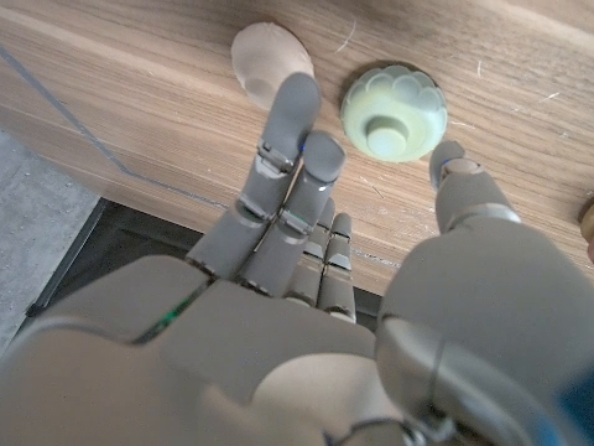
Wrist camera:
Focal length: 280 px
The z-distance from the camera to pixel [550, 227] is 216 millimetres.
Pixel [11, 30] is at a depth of 255 millimetres.
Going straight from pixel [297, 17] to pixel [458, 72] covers 88 millimetres.
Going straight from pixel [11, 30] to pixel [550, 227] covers 473 millimetres.
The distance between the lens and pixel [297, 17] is 150 millimetres.
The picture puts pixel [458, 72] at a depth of 139 millimetres.
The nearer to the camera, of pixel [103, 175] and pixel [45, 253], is pixel [103, 175].
